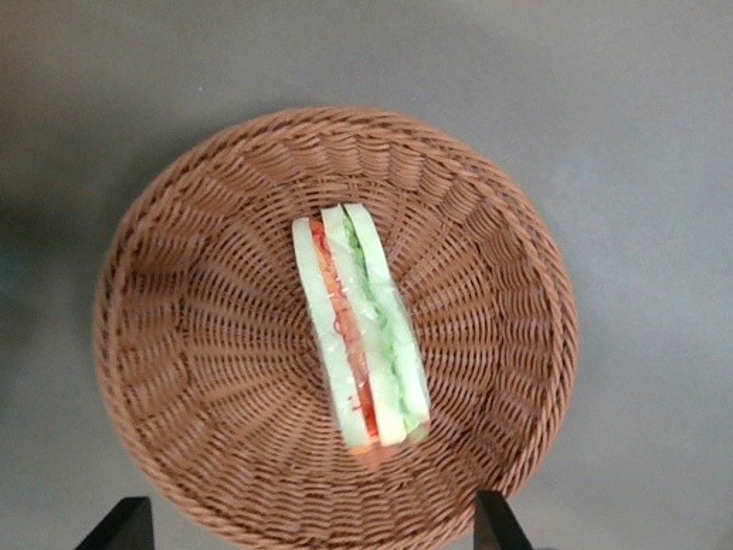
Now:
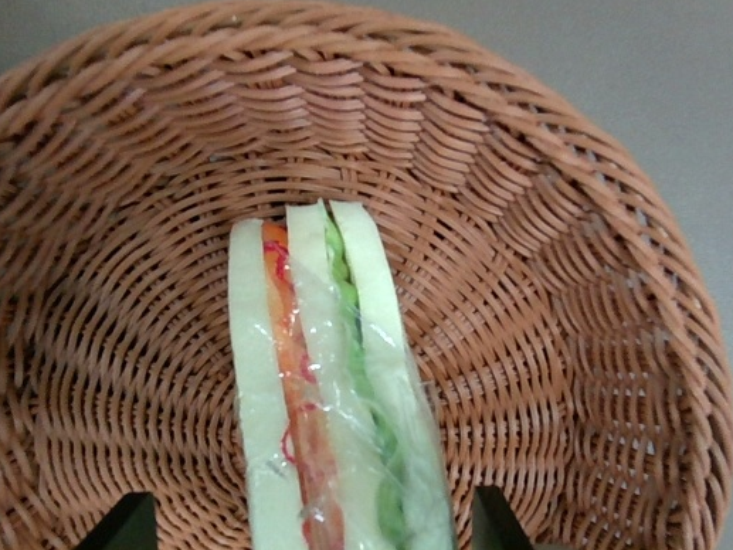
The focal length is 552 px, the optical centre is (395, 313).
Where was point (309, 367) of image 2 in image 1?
[342, 290]
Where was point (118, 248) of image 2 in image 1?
[227, 241]
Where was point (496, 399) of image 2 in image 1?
[451, 308]
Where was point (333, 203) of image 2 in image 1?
[346, 205]
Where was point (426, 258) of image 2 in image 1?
[401, 230]
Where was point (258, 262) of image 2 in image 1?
[309, 241]
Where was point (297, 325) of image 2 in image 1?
[334, 270]
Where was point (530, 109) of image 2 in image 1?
[445, 149]
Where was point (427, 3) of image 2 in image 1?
[389, 80]
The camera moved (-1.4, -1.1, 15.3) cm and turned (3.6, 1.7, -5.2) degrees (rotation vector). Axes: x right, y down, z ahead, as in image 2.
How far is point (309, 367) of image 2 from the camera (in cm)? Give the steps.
Same point in image 1: (342, 290)
Lens distortion: small
Without the rotation = (342, 290) rotated by (-3.6, -1.7, 5.2) degrees = (326, 319)
Parallax in y = 319 − 367 = -48 px
Pixels from centre = 319 − 313 = 6 px
Depth = (focal length × move down − pixels from centre × move ahead) ÷ parallax = (552 × (-1.1) − 6 × 15.3) ÷ (-48) = (-607.2 − 91.8) ÷ (-48) = -699 ÷ (-48) = 14.6 cm
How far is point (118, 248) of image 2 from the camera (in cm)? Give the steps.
Same point in image 1: (227, 241)
Lens distortion: small
Without the rotation = (227, 241) rotated by (-3.6, -1.7, 5.2) degrees = (216, 260)
Parallax in x = 216 − 118 = 98 px
Pixels from centre = 216 − 395 = -179 px
Depth = (focal length × move right − pixels from centre × move ahead) ÷ parallax = (552 × (-1.4) − (-179) × 15.3) ÷ 98 = (-772.8 − (-2738.7)) ÷ 98 = 1965.9 ÷ 98 = 20.1 cm
